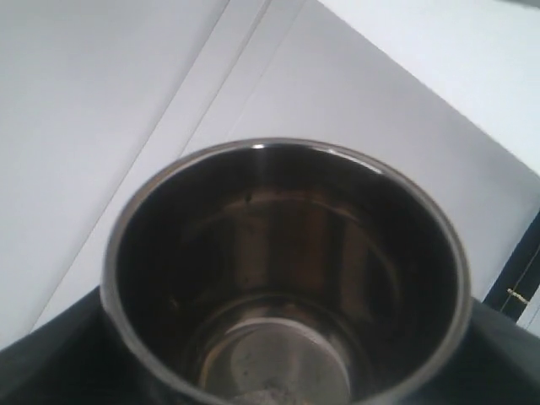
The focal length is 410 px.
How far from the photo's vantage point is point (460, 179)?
37.79 inches

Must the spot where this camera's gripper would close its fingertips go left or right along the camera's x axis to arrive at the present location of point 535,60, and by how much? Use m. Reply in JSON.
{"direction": "right", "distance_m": 0.181}

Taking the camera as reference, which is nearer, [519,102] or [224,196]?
[224,196]

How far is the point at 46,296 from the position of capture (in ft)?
2.64

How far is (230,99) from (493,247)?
71.1cm

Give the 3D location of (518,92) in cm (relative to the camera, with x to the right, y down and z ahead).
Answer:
(20.0, -7.3, 33.6)

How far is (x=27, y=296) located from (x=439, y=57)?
0.82m

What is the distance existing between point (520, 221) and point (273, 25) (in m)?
0.74

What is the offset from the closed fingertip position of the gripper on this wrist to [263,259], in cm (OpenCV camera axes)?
(-0.3, -0.8, 1.0)

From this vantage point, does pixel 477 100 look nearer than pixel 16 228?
Yes

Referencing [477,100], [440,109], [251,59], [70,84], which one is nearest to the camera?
[477,100]

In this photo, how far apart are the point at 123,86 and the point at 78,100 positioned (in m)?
0.09

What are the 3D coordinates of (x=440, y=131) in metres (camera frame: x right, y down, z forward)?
(0.383, -0.118, 0.935)

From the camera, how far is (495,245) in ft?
3.29

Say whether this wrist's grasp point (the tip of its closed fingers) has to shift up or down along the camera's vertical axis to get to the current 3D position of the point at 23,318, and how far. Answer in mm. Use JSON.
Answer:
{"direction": "down", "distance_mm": 225}

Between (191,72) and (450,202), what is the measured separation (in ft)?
2.10

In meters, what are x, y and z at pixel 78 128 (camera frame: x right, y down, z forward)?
(-0.353, -0.103, 0.778)

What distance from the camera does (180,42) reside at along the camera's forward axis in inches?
31.26

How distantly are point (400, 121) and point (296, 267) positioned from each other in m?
0.85

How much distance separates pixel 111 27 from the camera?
764mm

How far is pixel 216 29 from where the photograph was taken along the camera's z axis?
2.645 ft

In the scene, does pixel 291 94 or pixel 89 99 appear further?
pixel 291 94

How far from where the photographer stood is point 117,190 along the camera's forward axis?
2.647ft

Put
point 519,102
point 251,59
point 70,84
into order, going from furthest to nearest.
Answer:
point 251,59 → point 70,84 → point 519,102

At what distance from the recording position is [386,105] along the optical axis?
90.2cm

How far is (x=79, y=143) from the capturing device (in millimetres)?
781

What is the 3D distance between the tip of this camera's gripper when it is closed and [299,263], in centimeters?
1.4
